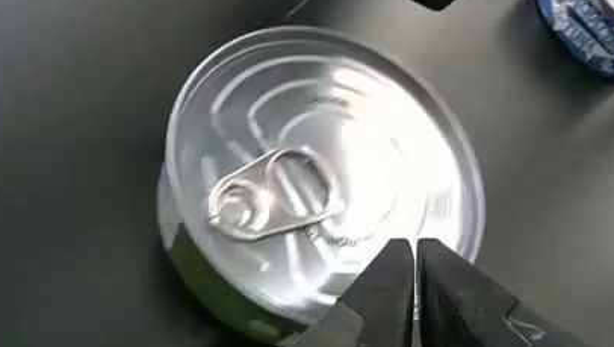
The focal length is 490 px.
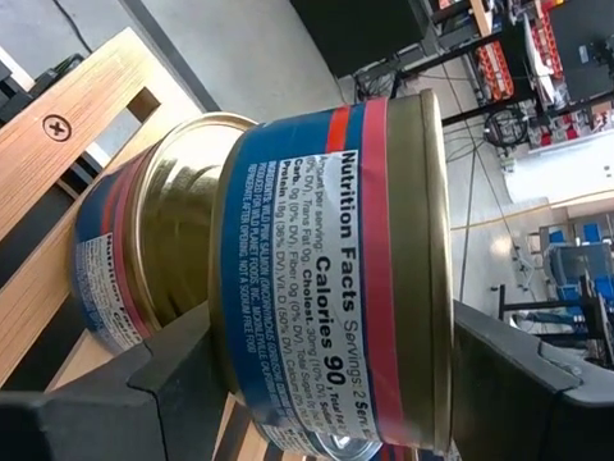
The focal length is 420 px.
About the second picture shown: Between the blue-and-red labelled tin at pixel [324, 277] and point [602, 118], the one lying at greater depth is point [602, 118].
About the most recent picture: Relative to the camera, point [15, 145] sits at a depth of 0.12 m.
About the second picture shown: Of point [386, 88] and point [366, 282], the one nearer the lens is point [366, 282].
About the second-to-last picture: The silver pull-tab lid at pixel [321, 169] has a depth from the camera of 0.12 m.
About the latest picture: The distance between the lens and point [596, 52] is 2.44 m.
